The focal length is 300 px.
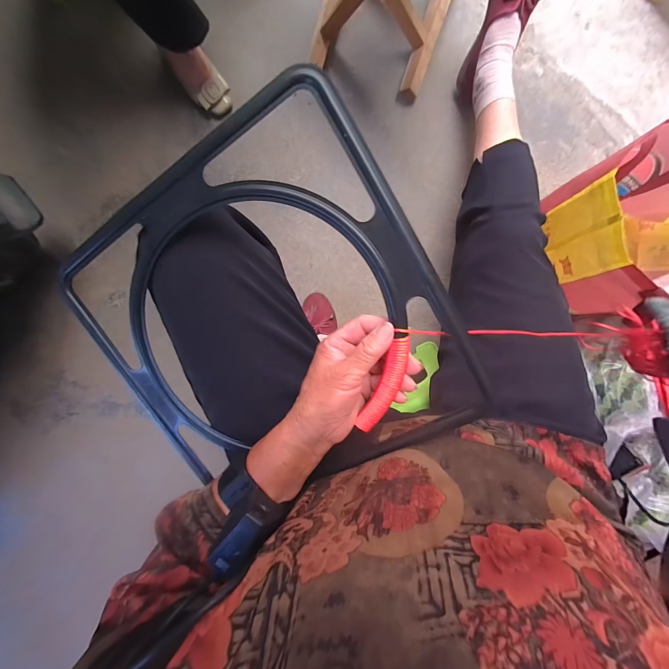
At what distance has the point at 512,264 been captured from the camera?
0.421 metres

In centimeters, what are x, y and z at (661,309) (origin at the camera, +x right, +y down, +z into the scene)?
(37.0, -2.8, 33.6)

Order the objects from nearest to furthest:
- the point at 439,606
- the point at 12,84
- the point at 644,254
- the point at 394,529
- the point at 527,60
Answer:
the point at 439,606
the point at 394,529
the point at 644,254
the point at 527,60
the point at 12,84

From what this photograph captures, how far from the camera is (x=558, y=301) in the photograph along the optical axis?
0.406 metres

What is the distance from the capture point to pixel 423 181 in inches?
27.64

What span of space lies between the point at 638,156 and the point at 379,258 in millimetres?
426

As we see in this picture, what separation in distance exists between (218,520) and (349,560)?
0.136 meters

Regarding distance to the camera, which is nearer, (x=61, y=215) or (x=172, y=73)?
(x=172, y=73)

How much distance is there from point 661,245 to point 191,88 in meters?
1.028

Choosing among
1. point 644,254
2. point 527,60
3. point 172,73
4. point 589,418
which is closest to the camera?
point 589,418

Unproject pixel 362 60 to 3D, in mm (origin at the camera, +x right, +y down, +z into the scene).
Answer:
(66, -651, 703)

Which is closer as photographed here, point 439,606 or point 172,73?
point 439,606

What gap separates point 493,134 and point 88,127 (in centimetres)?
103.2

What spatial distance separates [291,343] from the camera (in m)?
0.327

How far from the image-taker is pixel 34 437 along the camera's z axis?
1.017 metres

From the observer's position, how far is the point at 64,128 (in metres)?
0.802

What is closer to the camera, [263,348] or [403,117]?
[263,348]

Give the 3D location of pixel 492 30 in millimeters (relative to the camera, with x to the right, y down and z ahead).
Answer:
(283, -547, 532)

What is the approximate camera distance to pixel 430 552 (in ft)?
0.622

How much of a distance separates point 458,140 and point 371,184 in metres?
0.586

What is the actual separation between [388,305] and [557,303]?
11.78 inches

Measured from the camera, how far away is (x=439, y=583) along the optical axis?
17.2 centimetres

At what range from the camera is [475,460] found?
25.4 cm
